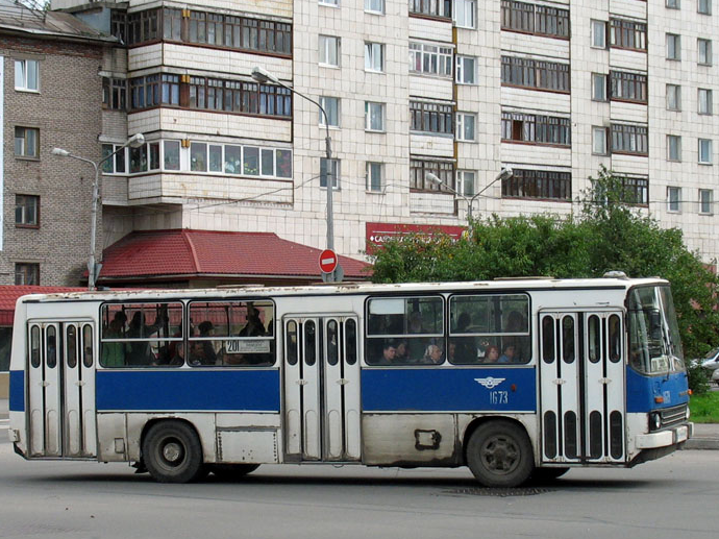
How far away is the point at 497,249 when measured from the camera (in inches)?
1545

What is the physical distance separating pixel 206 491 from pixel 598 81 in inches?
1944

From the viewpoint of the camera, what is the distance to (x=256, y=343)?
18.8 meters

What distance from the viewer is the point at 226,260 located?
49.4 m

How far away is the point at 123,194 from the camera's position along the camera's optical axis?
51.2m

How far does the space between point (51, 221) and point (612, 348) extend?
120 ft

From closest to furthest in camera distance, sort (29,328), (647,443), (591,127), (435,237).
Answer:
(647,443) → (29,328) → (435,237) → (591,127)

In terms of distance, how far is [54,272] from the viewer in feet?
167

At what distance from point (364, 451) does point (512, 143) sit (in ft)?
143

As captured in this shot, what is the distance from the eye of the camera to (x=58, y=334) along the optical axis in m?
19.9

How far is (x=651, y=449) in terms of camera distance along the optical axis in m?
16.8

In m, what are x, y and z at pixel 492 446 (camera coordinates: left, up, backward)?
(-1.70, -2.27, -17.55)

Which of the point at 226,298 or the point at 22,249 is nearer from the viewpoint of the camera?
the point at 226,298

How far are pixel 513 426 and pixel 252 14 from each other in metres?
36.7

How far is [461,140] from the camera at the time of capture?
2311 inches

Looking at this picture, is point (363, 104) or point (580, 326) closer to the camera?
point (580, 326)

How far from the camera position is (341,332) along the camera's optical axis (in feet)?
60.3

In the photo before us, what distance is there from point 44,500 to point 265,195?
3577 cm

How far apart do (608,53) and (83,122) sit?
26.0 meters

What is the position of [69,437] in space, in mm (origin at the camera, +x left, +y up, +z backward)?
(4148, -2399, -19724)

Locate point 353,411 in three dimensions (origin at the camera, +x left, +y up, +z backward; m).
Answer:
(0.08, -1.87, -18.16)

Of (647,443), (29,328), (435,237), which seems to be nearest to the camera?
(647,443)

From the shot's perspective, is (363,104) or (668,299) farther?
(363,104)
